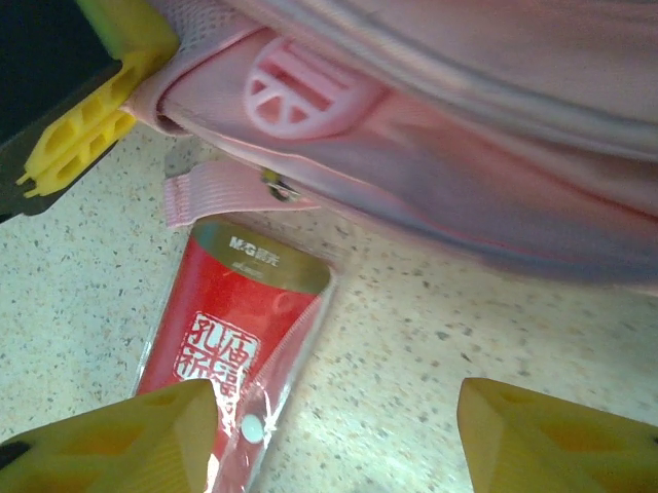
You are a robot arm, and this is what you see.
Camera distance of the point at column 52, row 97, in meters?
approx. 0.090 meters
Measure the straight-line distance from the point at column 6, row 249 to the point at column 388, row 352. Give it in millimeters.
approx. 246 millimeters
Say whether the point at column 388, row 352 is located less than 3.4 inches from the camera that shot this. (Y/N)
N
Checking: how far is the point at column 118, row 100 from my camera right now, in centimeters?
approx. 11.2 centimeters
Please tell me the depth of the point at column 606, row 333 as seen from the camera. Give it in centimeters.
approx. 14.1 centimeters
